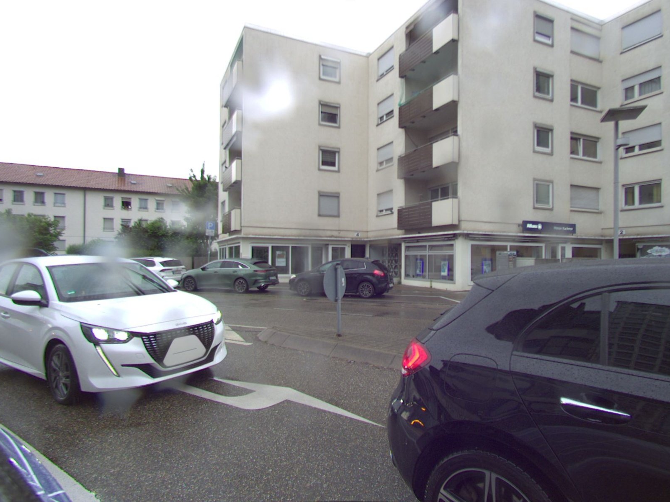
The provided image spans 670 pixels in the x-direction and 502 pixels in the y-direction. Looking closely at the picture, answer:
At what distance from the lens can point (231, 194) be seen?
92.7 ft

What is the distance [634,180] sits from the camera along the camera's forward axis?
20970 mm

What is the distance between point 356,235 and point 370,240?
1.35 metres

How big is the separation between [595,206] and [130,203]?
55719 millimetres

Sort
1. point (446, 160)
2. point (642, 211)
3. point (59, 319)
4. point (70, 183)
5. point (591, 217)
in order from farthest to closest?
1. point (70, 183)
2. point (591, 217)
3. point (642, 211)
4. point (446, 160)
5. point (59, 319)

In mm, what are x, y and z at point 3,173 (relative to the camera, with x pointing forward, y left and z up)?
(49617, 37925, 8643)

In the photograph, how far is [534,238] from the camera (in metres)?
20.1

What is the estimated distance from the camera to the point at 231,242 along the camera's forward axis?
1054 inches

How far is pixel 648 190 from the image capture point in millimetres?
24219

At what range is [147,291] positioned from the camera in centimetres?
483

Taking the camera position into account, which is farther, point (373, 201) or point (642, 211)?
point (373, 201)

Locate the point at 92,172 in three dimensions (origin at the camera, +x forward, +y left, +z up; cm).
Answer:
(5535, 3119, 986)

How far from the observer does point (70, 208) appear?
50492mm

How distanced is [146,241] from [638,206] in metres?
35.7

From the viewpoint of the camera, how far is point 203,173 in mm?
38660

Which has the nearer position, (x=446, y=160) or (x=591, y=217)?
(x=446, y=160)

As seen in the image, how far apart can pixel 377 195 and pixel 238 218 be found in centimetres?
853

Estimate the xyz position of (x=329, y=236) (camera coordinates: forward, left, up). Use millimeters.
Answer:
(25925, 272, 856)

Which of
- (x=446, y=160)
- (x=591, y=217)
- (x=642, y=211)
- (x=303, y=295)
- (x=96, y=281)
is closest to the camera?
(x=96, y=281)

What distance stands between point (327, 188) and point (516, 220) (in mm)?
11232

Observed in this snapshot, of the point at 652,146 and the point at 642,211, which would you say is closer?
the point at 642,211

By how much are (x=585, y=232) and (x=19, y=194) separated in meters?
56.0

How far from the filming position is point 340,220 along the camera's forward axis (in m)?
26.2
